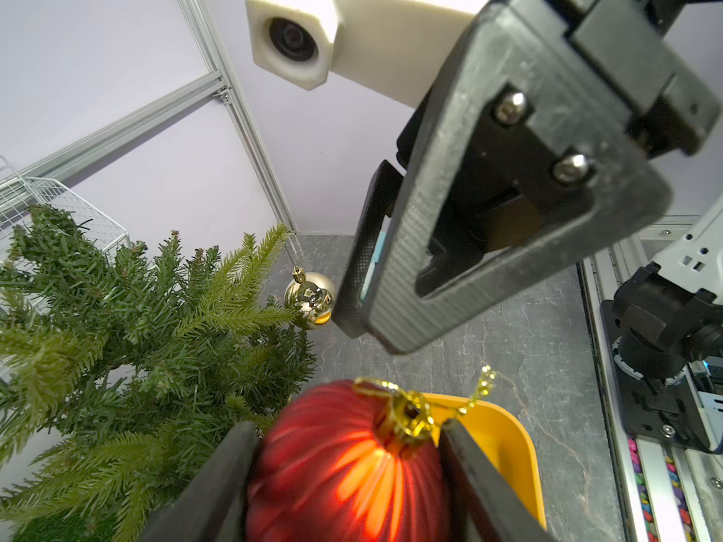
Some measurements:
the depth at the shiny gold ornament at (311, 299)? approximately 0.309m
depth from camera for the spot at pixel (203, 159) approximately 0.673m
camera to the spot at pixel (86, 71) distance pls approximately 0.461m
